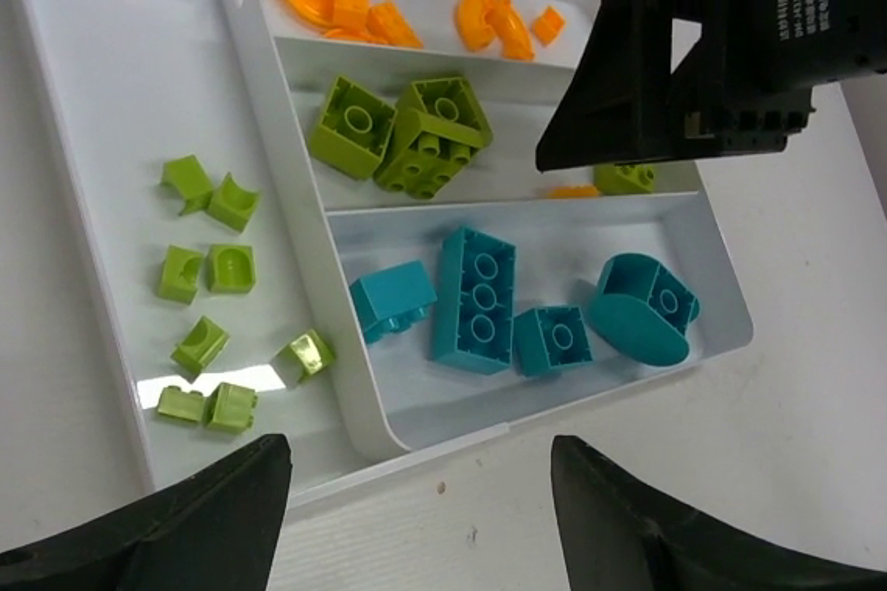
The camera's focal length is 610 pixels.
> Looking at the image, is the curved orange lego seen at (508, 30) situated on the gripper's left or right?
Right
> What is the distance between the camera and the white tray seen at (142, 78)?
~25.0 cm
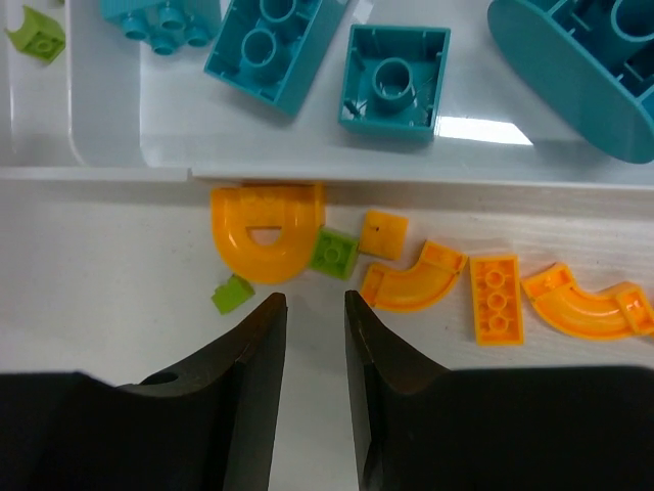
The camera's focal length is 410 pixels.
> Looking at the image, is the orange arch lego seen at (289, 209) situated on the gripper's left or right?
Left
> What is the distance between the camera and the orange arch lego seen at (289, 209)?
~16.3 cm
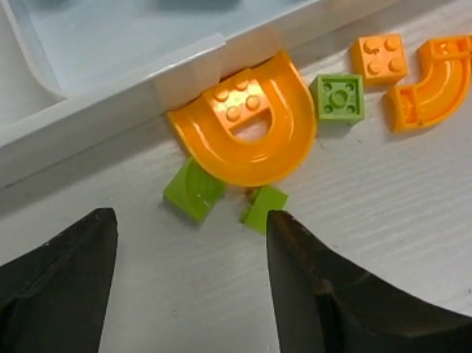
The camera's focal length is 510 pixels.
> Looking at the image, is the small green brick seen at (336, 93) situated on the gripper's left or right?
Right
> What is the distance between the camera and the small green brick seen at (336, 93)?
~17.8 cm
